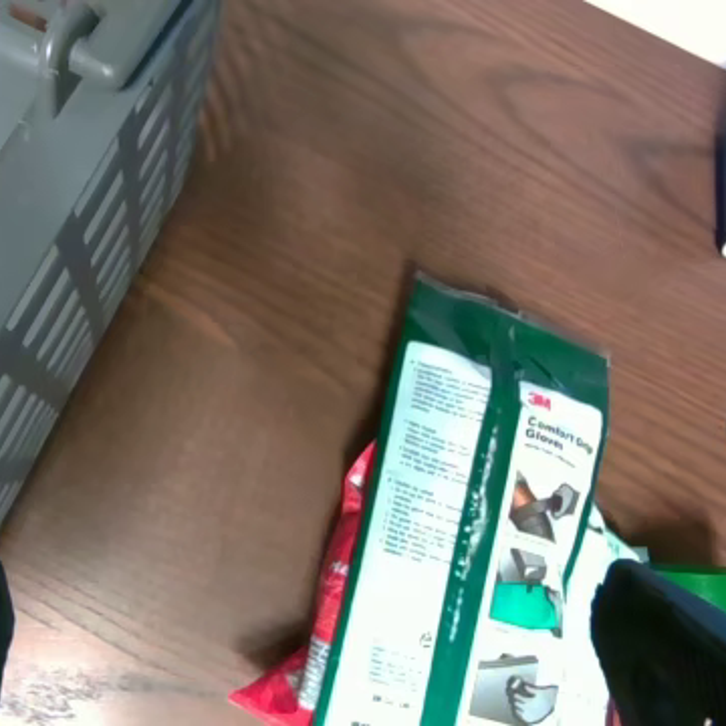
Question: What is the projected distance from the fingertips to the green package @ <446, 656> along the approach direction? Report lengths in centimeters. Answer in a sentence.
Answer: The gripper's remaining advance to be level with the green package @ <446, 656> is 16.1cm.

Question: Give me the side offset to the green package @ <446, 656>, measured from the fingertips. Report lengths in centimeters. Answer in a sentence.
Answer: Taken left-right from the claw, the green package @ <446, 656> is located 7.6cm to the right.

